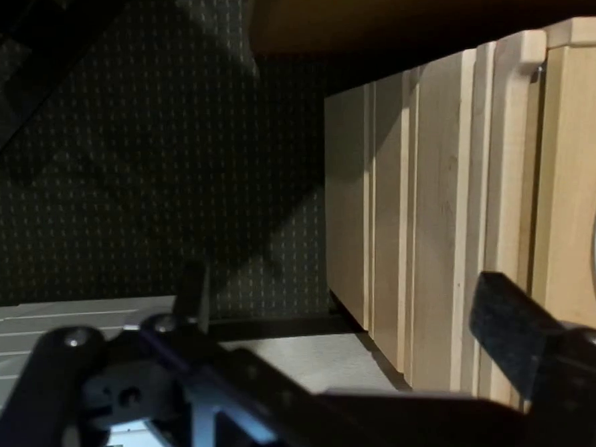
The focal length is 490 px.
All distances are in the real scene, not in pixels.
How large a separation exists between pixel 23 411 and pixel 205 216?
1.03 metres

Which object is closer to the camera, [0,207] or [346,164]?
[346,164]

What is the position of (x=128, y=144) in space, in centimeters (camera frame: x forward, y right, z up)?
(103.0, -36.4, 16.9)

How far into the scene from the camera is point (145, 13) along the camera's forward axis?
0.97 meters

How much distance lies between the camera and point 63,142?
3.290 ft

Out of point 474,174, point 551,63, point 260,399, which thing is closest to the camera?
point 260,399

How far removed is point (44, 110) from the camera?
3.219 ft

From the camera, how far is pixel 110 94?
100.1 cm

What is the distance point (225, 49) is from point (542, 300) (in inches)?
32.26

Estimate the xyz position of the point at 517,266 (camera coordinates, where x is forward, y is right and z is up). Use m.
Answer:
(0.435, 0.185, -0.037)

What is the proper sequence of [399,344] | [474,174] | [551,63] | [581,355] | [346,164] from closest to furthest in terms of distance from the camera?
[581,355] → [551,63] → [474,174] → [399,344] → [346,164]

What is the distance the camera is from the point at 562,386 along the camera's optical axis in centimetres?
9.6

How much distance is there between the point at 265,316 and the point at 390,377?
34.5cm

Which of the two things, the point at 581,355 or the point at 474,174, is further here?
the point at 474,174

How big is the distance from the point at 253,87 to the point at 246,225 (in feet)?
1.00

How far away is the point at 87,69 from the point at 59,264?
0.43m

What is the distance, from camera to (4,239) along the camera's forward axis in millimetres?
1016

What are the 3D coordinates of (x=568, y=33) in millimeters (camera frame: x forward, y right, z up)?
(347, 180, 127)

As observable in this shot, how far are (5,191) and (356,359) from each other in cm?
81.6

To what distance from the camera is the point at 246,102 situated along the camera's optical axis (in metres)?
1.05

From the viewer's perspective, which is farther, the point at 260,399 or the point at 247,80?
the point at 247,80

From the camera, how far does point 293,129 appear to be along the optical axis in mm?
1080

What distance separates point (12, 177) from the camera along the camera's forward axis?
3.265 feet
